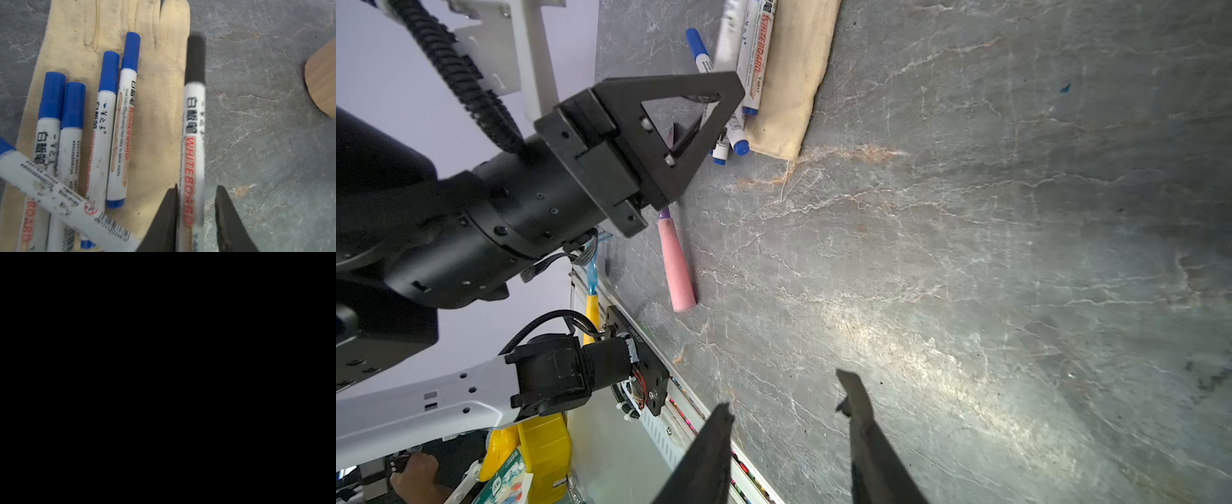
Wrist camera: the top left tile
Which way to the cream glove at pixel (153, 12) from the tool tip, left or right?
left
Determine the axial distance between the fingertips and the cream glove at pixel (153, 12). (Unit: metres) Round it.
0.14 metres
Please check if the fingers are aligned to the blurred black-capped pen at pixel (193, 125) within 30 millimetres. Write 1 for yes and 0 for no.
0
